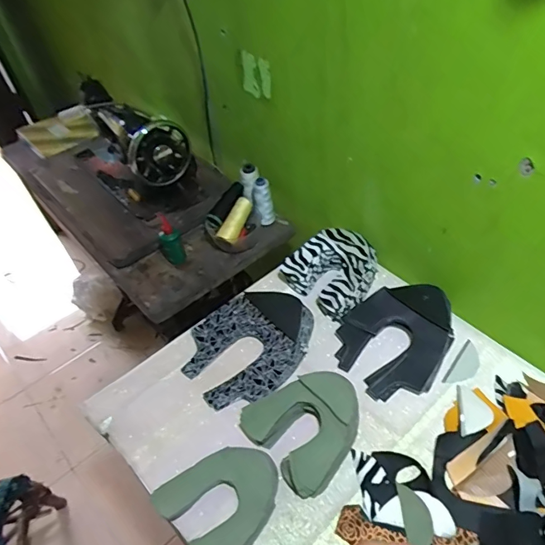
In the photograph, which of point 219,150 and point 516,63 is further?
point 219,150

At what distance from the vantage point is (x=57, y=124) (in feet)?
4.199

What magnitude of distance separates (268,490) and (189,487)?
11.9 cm

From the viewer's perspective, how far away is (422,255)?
83.7cm

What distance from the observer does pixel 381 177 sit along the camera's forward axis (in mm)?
813

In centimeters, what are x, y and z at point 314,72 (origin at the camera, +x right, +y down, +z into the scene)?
(7.8, -35.3, 81.7)

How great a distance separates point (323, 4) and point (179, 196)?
1.725 feet

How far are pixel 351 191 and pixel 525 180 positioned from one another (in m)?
0.363

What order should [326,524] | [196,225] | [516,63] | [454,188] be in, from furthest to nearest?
[196,225]
[454,188]
[326,524]
[516,63]

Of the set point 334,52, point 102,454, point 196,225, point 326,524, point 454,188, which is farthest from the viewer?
point 102,454

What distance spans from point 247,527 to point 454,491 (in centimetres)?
30.3

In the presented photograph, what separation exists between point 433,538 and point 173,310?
621mm

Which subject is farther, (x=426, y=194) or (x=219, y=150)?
(x=219, y=150)

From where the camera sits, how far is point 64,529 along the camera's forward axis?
51.43 inches

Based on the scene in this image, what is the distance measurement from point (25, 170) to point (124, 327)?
711mm

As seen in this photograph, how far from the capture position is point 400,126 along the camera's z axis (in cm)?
71.5

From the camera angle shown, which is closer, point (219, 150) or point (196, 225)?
point (196, 225)

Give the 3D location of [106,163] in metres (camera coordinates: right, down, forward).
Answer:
(-0.446, -0.291, 1.272)

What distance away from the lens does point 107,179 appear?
1.137m

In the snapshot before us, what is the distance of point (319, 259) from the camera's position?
89.4 centimetres

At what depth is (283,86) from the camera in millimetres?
883

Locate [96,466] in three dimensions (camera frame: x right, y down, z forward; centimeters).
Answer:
(-55.0, 61.4, 140.8)

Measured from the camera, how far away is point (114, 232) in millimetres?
1099
